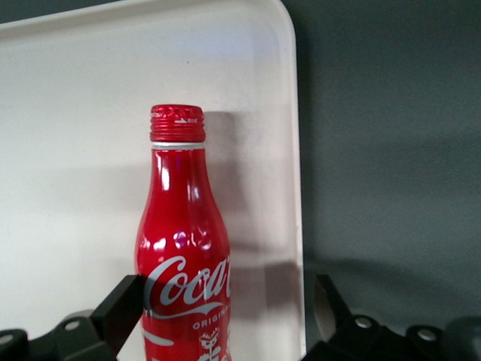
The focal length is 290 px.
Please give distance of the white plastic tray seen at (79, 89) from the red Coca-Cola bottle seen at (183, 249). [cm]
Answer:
My estimate is 14.0cm.
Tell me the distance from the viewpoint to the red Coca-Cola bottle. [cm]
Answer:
13.4cm.
